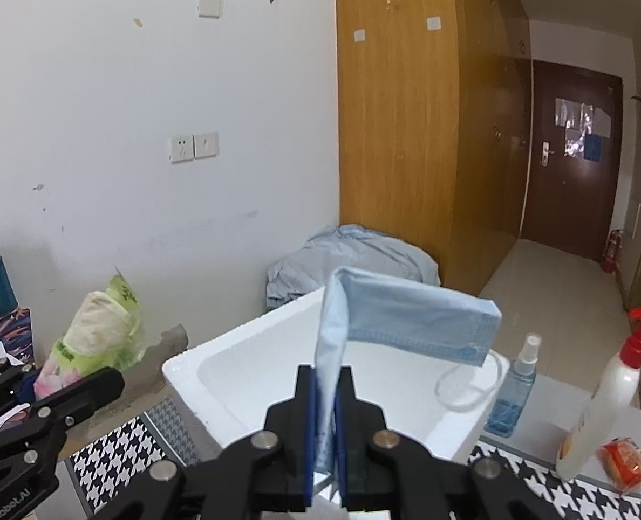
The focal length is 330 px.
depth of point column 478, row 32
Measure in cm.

115.4

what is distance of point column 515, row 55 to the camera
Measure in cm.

185.7

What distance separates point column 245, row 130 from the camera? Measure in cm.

113.6

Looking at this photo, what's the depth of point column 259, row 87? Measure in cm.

112.0

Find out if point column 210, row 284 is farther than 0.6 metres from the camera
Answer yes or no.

yes

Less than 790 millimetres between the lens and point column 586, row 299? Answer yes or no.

no

